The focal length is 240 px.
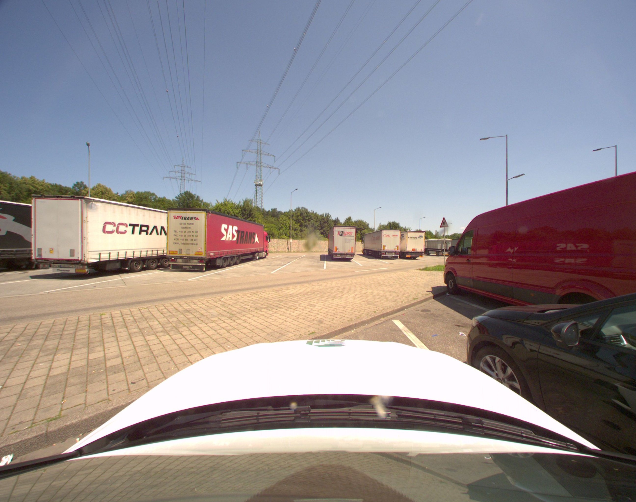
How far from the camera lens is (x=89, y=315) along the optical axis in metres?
4.89

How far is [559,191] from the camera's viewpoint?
13.8 feet

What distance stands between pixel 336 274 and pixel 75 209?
13.4 metres

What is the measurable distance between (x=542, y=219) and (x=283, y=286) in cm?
783

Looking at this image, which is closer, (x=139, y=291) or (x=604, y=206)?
(x=604, y=206)

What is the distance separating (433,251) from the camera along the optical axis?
48.1 m

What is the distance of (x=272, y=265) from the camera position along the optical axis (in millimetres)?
20746

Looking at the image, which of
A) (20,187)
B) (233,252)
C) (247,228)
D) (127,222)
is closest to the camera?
(127,222)

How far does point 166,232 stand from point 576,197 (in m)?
20.2

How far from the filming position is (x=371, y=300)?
651 cm

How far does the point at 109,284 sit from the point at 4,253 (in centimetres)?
831

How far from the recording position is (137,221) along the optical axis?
1455cm

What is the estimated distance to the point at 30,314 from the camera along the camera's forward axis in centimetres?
558

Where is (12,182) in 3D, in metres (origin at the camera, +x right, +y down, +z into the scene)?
(-93.81, -20.00, 72.08)

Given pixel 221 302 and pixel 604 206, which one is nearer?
pixel 604 206

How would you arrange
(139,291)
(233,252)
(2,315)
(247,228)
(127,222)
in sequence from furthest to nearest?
1. (247,228)
2. (233,252)
3. (127,222)
4. (139,291)
5. (2,315)

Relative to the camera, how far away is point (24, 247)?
14.1m

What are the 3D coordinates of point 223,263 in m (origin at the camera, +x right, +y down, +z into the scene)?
(-7.44, 1.01, 17.96)

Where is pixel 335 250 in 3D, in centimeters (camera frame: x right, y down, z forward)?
(145, 16, 2681)

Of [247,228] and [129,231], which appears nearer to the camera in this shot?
[129,231]

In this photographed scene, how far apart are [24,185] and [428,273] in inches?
5002

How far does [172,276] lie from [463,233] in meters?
14.1

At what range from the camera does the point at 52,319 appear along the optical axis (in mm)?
4657
